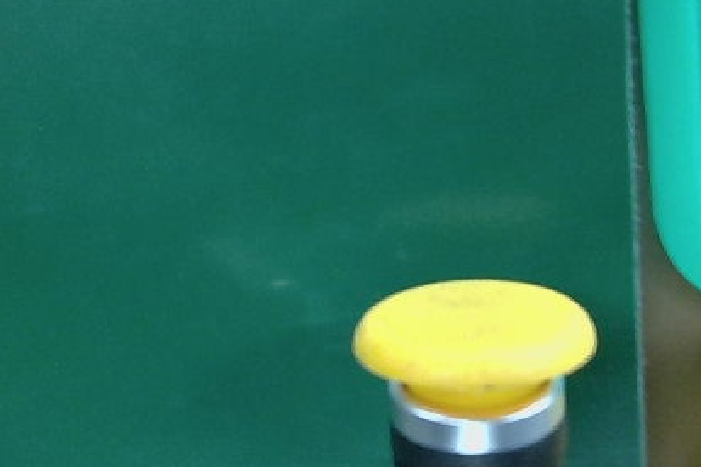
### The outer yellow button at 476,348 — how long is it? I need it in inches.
About 1.7 in, I think.

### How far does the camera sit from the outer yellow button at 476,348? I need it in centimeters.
Roughly 13.7 cm.

